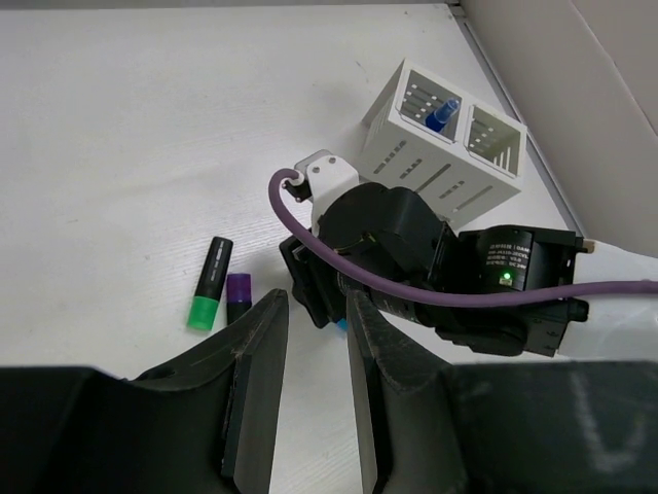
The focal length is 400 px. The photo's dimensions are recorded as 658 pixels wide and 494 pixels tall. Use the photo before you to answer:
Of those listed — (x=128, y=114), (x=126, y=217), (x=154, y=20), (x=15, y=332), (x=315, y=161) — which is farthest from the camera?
(x=154, y=20)

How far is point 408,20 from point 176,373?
2.582ft

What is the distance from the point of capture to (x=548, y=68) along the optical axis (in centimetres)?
71.1

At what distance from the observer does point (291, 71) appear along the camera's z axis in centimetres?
57.7

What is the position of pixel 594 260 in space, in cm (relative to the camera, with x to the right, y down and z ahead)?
(15.7, 0.5, 23.8)

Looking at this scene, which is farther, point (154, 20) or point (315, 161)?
point (154, 20)

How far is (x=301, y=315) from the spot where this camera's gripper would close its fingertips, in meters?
0.33

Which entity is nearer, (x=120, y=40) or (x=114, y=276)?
(x=114, y=276)

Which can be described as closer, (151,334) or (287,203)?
(151,334)

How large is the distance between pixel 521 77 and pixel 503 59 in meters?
0.06

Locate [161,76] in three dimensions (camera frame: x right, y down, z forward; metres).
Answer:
(-0.214, -0.221, 0.501)

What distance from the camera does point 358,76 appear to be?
0.62m

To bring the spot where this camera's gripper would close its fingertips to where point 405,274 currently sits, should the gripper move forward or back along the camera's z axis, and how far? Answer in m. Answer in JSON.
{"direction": "forward", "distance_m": 0.119}

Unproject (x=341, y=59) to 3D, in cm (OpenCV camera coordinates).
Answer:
(1.5, -30.0, 62.0)

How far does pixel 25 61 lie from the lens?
448 mm

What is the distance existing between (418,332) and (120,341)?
1.125 feet

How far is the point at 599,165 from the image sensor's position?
684mm

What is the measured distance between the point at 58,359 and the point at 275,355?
14.04 inches

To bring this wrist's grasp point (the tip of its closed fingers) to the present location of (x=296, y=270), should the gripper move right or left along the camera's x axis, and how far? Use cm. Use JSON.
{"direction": "left", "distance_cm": 2.6}

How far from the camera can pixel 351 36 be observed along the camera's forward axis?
2.112ft

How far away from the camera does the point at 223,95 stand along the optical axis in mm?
525

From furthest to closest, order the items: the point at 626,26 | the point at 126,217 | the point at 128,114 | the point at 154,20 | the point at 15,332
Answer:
the point at 626,26
the point at 154,20
the point at 128,114
the point at 126,217
the point at 15,332

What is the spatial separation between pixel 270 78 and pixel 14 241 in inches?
14.37

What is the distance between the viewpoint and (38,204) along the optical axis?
40.6cm

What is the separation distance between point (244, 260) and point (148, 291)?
0.11 meters

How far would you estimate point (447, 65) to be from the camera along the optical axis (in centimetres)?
70.7

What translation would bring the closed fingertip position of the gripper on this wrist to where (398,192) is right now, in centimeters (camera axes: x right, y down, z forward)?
(4.8, -5.4, 10.4)
